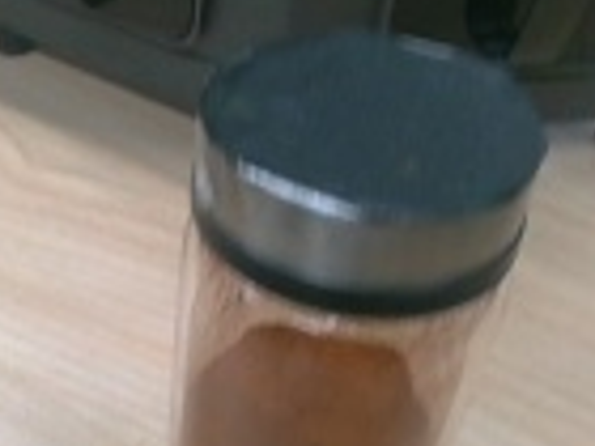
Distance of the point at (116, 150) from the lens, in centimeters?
32.5 cm.
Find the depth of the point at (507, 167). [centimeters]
14.3 cm.
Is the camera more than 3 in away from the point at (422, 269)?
Yes.
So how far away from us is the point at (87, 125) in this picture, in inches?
13.2 in.
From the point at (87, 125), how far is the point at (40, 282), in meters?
0.087 m.
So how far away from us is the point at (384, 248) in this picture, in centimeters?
13.7 cm.
